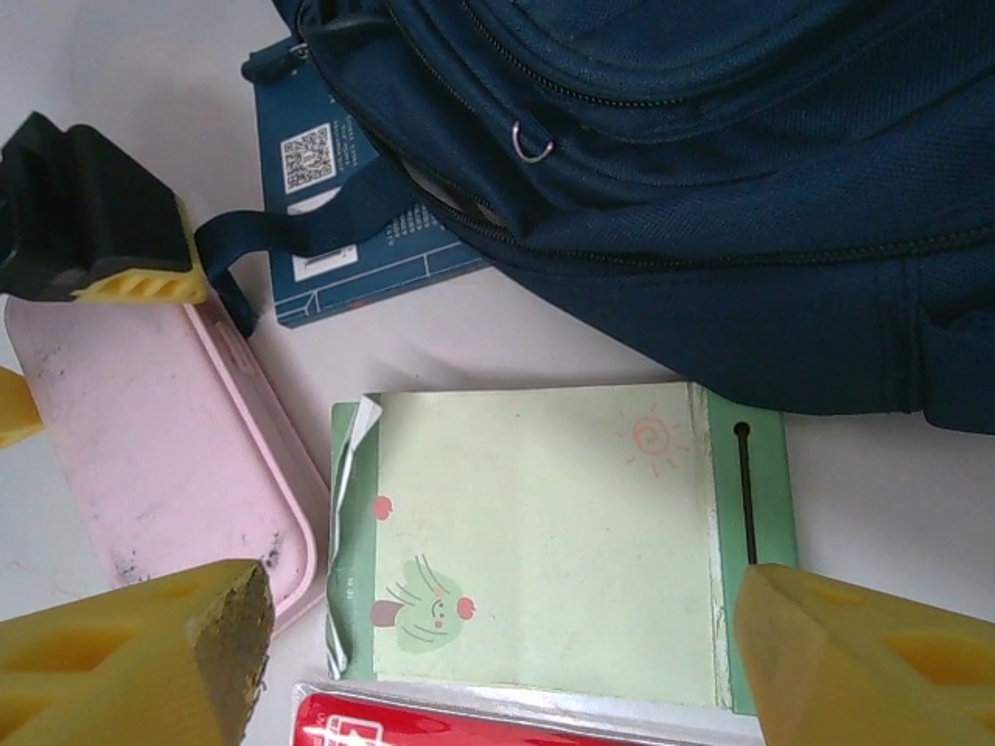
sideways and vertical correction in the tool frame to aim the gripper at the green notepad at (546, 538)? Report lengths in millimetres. Right 14 mm, down 58 mm
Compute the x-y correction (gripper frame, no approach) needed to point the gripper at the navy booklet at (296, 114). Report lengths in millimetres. Left 88 mm, up 55 mm
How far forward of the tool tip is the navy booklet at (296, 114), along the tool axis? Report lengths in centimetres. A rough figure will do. 21 cm
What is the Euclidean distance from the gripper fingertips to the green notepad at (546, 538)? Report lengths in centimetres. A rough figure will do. 10 cm
